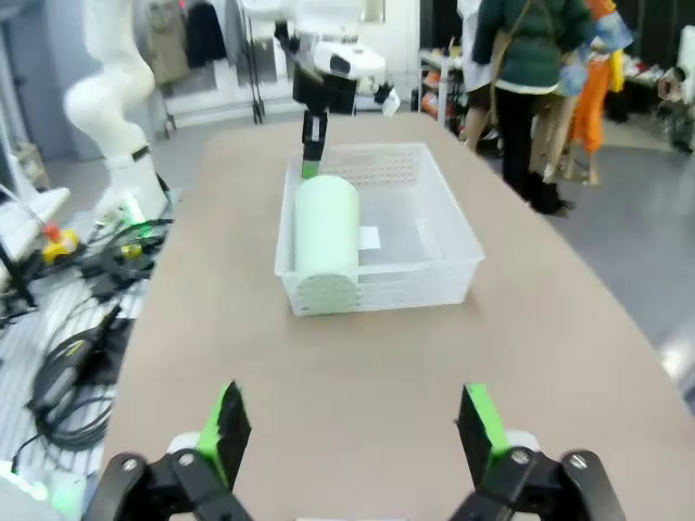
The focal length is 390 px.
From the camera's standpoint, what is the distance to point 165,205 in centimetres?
91.3

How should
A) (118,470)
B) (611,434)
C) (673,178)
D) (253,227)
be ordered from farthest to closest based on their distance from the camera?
(673,178)
(253,227)
(611,434)
(118,470)

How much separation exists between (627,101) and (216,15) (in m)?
4.667

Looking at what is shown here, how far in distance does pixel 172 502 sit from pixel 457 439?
0.278 m

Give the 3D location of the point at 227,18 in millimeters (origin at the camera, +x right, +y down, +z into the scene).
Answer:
(-1157, -2426, 3050)

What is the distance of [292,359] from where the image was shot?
15.28 inches

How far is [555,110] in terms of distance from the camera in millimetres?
1867

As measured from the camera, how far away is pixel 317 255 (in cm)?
40.4

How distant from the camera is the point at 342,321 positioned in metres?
0.428

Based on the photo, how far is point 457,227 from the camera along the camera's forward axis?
0.445m

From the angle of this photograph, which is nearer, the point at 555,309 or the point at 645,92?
the point at 555,309

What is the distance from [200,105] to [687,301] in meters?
4.310

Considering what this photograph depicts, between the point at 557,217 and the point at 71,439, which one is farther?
the point at 557,217

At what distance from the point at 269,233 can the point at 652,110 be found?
5.493 meters

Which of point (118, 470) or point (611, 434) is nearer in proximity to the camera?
point (118, 470)

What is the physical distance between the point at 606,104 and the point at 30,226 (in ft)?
17.171

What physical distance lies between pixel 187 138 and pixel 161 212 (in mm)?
2957

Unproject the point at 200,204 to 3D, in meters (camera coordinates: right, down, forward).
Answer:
(-0.264, -0.125, 0.655)

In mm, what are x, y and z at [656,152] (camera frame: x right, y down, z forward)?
(3300, -1327, 3182)

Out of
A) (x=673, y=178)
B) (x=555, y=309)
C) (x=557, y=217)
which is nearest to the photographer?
(x=555, y=309)

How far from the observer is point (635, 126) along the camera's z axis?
12.506ft

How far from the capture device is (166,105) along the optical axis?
11.377 feet

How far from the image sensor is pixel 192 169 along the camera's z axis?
2783mm
